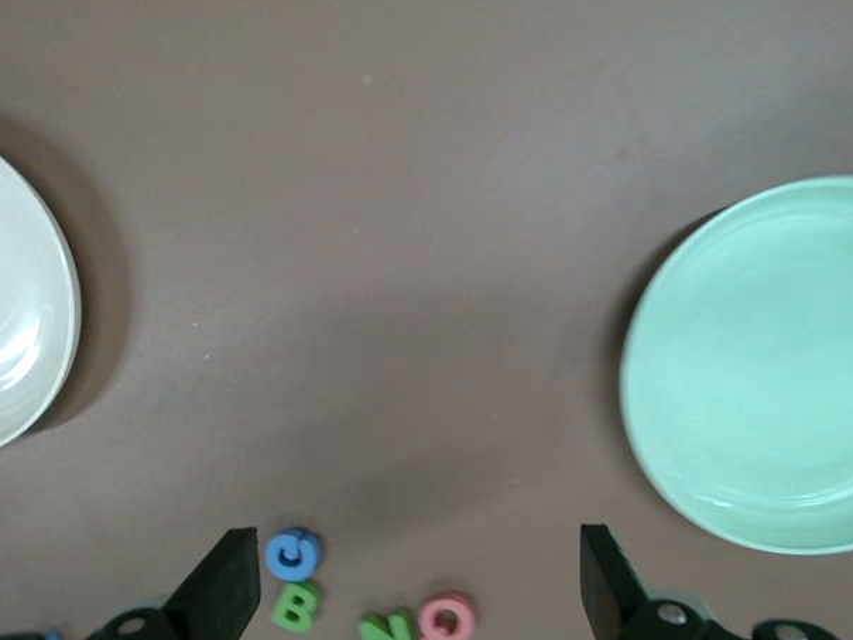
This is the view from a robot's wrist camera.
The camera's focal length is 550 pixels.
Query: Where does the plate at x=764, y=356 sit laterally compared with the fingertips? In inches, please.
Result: right 7.2
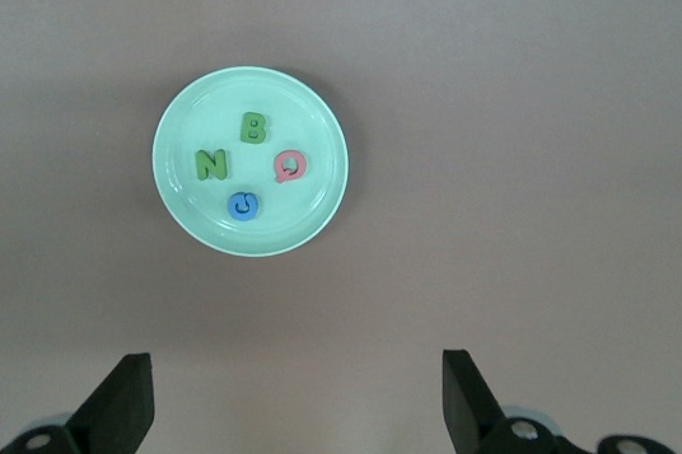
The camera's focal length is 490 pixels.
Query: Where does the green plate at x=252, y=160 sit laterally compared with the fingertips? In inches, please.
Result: left 2.7
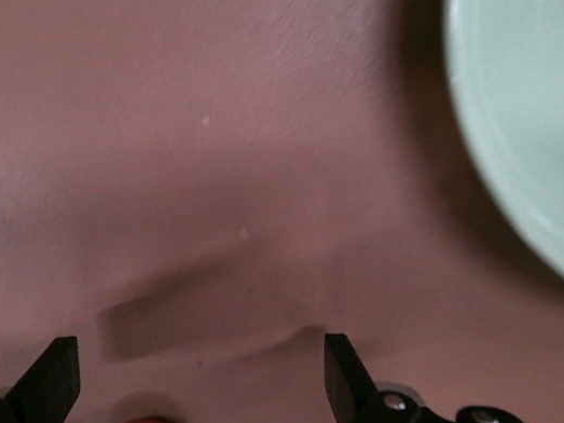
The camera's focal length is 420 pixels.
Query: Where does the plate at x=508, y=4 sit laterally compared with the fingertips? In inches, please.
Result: right 3.9
